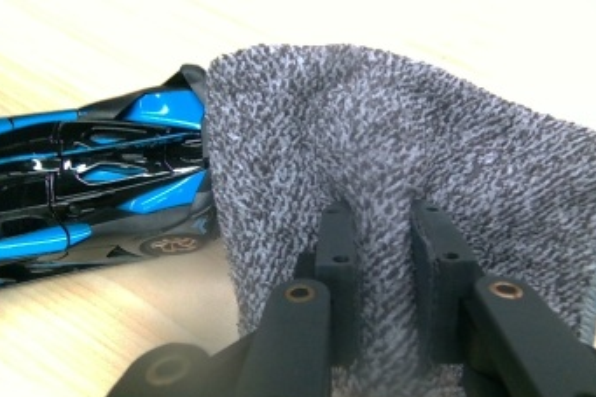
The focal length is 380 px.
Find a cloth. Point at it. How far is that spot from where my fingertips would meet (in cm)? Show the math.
Where the fingertips would meet: at (375, 231), depth ≈ 11.2 cm
Cloth: at (430, 158), depth ≈ 9.6 cm
Forward = object depth − fingertip depth = 9.6 − 11.2 = -1.6 cm
Right of the fingertips ≈ 1.3 cm
Down from the fingertips ≈ -1.9 cm
Distance = √(forward² + right² + down²) = √((-1.6)² + 1.3² + (-1.9)²) = 2.8 cm
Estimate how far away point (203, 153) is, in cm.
14.2
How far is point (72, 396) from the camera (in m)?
0.133
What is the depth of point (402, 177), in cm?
9.1
